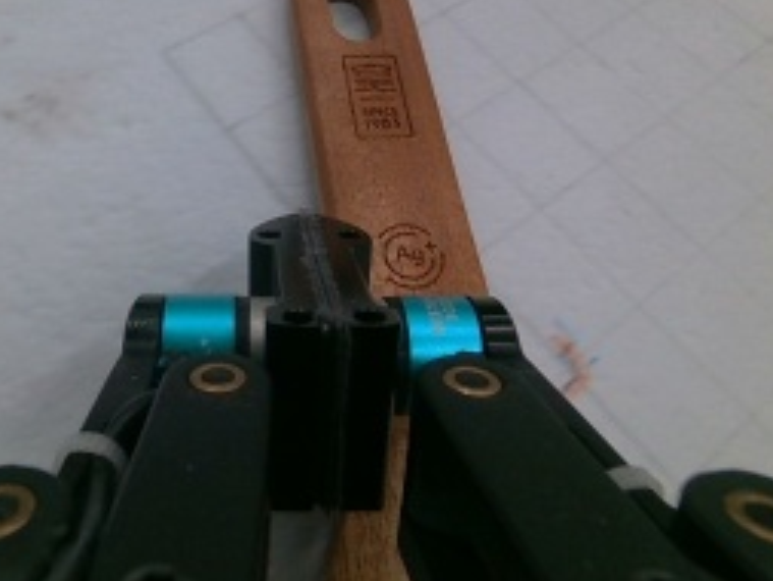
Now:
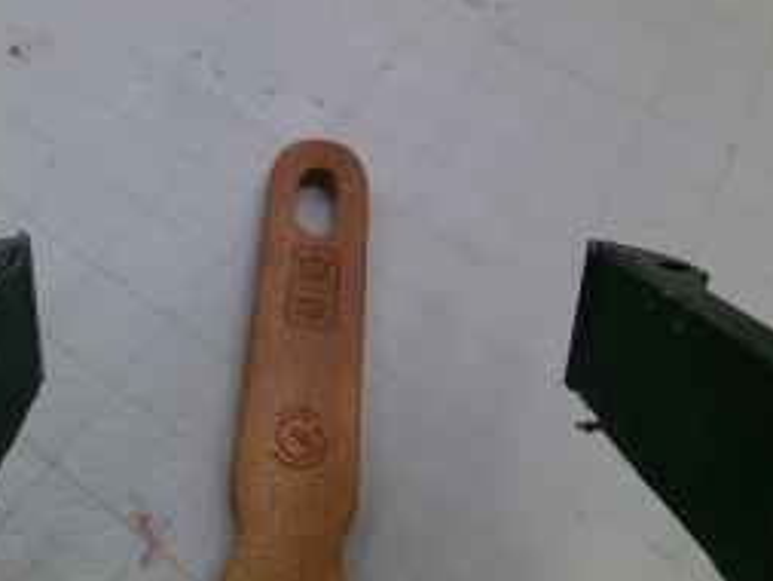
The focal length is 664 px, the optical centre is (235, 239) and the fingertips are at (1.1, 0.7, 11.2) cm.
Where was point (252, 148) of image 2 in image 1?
[702, 13]
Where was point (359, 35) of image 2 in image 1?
out of view
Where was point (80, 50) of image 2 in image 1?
out of view
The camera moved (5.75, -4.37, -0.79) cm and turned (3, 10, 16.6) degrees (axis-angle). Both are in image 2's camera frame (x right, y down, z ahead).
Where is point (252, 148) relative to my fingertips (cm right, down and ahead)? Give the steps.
In image 1: (702, 13)
Lens distortion: small
Without the rotation = (702, 13) rotated by (-3, -10, -16.6) degrees = (473, -26)
Parallax in x = 473 - 252 = 221 px
Pixels from centre = 473 - 235 = 238 px
Depth = (focal length × move right - pixels from centre × move ahead) / parallax = (664 × 5.75 - 238 × (-0.79)) / 221 = (3818 - (-188.02)) / 221 = 4006.02 / 221 = 18.1 cm
Right of the camera = (x - centre x) × depth / focal length = (252 - 235) × 18.1 / 664 = 0.5 cm
Down from the camera = (y - centre y) × depth / focal length = (148 - 239) × 18.1 / 664 = -2.5 cm
From the fingertips = (right, down, depth) - fingertips = (0.5, -2.5, 18.1) - (1.1, 0.7, 11.2) = (-0.6, -3.2, 6.9) cm
Is that point where the fingertips would close? no
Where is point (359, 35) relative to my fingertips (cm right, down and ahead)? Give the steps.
In image 1: out of view, so can't triangulate
Depth by eye ≈ 20.5 cm
Right of the camera = (x - centre x) × depth / focal length = (359 - 235) × 20.5 / 664 = 3.8 cm
Down from the camera = (y - centre y) × depth / focal length = (35 - 239) × 20.5 / 664 = -6.3 cm
From the fingertips = (right, down, depth) - fingertips = (3.8, -6.3, 20.5) - (1.1, 0.7, 11.2) = (2.7, -7.0, 9.3) cm
Is that point where the fingertips would close? no
